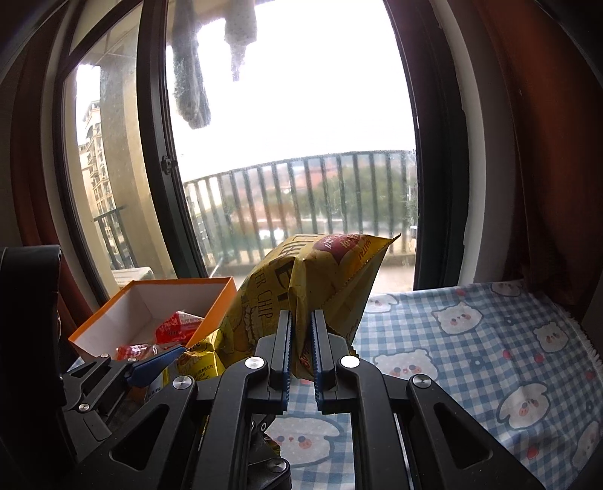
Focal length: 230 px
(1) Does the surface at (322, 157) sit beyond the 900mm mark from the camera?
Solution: no
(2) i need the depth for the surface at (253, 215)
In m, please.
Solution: 0.668m
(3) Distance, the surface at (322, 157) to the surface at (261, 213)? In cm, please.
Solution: 23.5cm
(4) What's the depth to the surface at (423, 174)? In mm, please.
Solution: 500mm
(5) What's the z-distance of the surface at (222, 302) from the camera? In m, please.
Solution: 0.344m
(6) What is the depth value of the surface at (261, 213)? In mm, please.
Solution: 661mm
